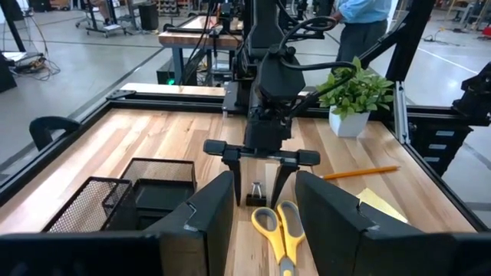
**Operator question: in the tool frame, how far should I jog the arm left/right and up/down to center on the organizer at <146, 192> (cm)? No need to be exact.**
The in-plane displacement from the gripper axis to the organizer at <146, 192> amounts to 18 centimetres left and 17 centimetres down.

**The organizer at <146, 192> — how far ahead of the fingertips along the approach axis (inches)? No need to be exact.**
Depth-wise, along the approach, the organizer at <146, 192> lies in front of the fingers by 10 inches.

